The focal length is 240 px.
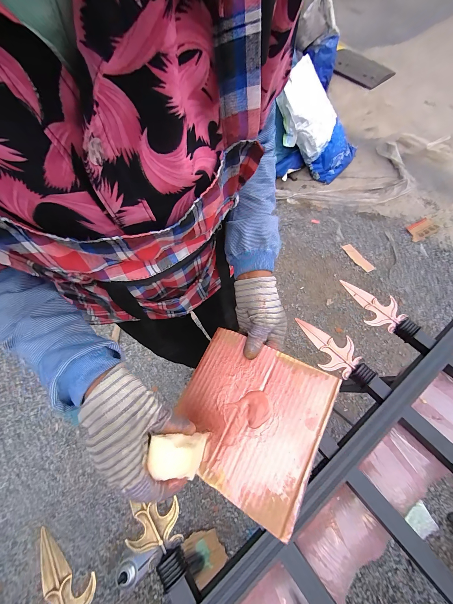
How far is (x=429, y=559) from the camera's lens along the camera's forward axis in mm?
302

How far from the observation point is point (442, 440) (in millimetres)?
368

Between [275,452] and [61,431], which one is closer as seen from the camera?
[275,452]

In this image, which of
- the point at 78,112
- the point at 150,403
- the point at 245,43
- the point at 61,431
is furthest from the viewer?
the point at 61,431

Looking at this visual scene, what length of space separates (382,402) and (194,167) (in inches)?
17.78

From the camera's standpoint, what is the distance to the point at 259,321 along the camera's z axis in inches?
12.52

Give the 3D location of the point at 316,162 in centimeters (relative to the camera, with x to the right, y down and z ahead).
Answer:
(59.9, -92.7, 161.4)

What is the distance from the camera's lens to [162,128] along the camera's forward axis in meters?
0.14

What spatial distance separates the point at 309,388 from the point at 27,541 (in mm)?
1202

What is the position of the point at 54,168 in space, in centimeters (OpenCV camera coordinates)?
(-9.2, -7.1, 12.9)

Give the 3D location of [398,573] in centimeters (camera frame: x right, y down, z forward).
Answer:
(51.6, 81.5, 72.9)

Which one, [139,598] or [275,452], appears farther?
[139,598]

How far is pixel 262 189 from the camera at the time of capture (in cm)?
32.1

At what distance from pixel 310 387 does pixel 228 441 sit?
123mm

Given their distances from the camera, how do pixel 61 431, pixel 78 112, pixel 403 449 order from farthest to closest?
pixel 61 431, pixel 403 449, pixel 78 112

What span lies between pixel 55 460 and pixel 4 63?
4.103ft

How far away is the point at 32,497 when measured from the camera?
891 millimetres

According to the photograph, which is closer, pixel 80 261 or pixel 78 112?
pixel 78 112

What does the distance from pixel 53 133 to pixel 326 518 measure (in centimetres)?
52.2

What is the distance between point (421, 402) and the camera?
41.9 cm

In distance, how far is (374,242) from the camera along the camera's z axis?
1447 mm

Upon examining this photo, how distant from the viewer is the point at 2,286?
24.4 centimetres

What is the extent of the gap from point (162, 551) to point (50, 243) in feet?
1.38
